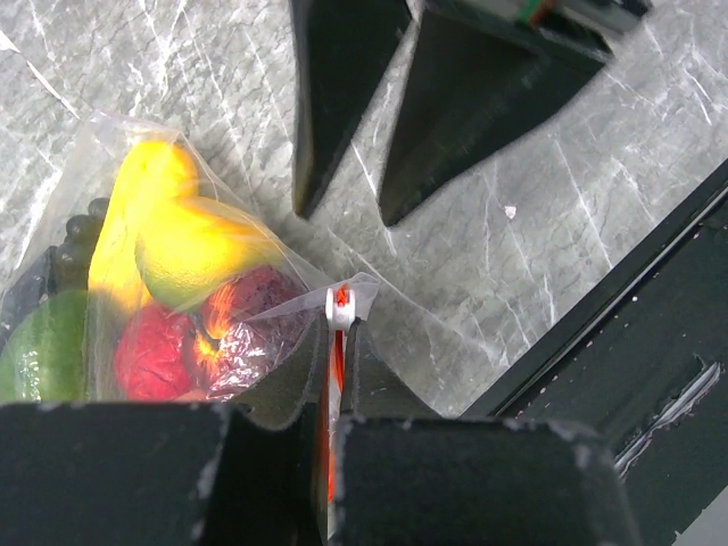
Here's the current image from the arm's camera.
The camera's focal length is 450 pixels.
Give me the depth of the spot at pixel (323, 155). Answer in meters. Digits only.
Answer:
0.12
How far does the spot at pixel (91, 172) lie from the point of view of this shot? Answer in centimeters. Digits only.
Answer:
31
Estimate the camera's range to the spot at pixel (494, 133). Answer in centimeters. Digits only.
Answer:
13
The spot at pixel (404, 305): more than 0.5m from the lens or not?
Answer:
No.
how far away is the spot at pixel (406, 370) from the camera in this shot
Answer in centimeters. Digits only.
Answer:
29
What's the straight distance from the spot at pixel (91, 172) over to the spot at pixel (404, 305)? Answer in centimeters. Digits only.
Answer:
24
